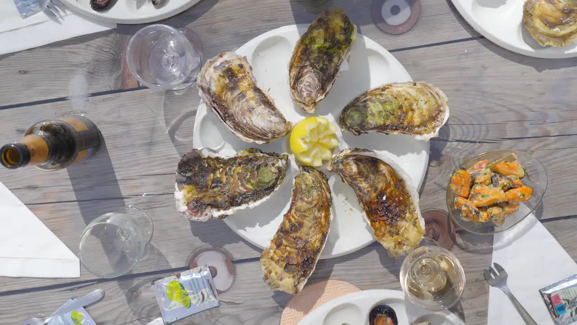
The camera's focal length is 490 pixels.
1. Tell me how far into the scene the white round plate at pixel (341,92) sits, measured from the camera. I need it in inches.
20.8 inches.
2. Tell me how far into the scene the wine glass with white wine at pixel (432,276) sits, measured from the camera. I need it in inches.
20.5 inches.
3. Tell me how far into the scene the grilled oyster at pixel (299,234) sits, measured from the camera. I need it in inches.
20.6 inches.
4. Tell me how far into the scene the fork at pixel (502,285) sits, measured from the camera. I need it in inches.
21.3 inches.
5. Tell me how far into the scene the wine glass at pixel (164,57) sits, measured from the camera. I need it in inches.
21.2 inches.
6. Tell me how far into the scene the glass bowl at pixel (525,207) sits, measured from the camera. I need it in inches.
20.4 inches.
